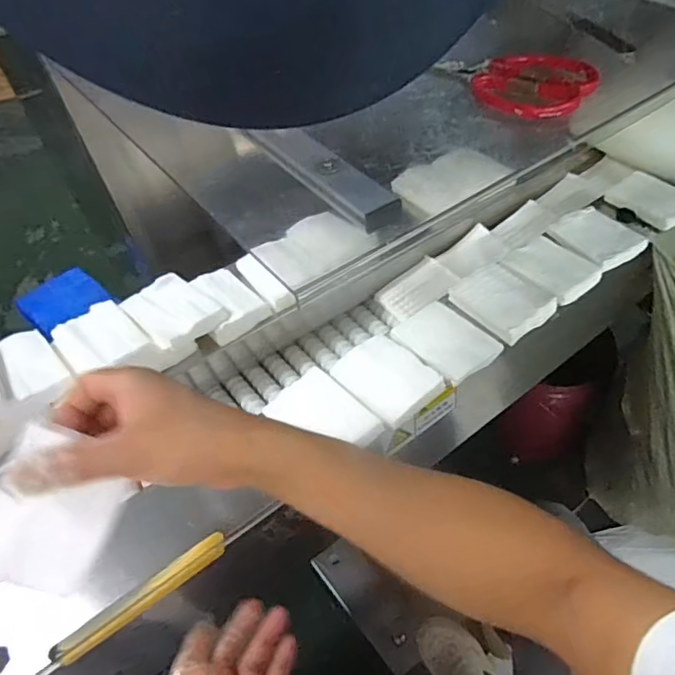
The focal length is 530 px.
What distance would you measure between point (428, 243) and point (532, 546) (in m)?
0.479

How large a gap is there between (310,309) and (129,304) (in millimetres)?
219

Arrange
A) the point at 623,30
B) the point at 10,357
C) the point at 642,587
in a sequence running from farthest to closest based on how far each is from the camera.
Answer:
the point at 623,30 > the point at 10,357 > the point at 642,587

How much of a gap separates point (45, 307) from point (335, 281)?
1.884 feet

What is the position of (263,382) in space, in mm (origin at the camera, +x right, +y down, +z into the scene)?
(-89, 57, 661)

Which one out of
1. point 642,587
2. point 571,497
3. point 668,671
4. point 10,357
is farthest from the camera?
point 571,497

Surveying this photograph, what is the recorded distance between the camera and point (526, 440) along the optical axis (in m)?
1.335

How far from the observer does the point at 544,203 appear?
2.577 feet

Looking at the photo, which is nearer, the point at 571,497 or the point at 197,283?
the point at 197,283

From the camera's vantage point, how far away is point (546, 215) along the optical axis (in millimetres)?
762

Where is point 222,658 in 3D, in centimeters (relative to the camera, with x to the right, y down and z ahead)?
(-8.8, 24.7, 40.0)

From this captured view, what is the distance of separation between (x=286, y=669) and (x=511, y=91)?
0.506 m

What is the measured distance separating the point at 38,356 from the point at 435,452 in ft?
1.976

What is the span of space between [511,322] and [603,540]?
0.968 m

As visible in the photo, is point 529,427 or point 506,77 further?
point 529,427

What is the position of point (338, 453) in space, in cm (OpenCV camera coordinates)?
(0.2, 7.7, 35.0)

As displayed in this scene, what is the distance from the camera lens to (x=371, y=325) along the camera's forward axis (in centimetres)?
70.6

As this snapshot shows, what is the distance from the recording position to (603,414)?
4.017ft

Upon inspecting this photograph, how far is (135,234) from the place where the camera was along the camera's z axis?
75.1cm

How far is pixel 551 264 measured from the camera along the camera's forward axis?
24.33 inches

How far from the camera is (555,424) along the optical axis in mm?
1283

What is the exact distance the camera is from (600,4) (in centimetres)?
78.8

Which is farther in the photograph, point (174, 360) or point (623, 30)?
point (623, 30)
